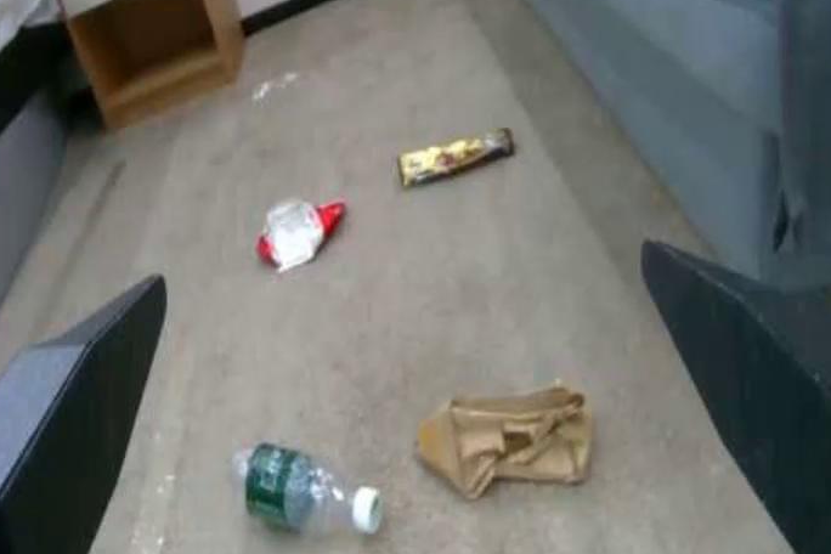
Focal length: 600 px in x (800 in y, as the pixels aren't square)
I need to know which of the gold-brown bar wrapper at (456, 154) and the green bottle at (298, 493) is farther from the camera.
The gold-brown bar wrapper is deeper.
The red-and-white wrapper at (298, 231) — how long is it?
My estimate is 122 mm.
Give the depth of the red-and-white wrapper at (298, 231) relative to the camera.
Roughly 1017 mm from the viewpoint.
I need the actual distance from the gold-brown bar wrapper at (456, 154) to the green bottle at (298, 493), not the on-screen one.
Somewhere around 567 mm.
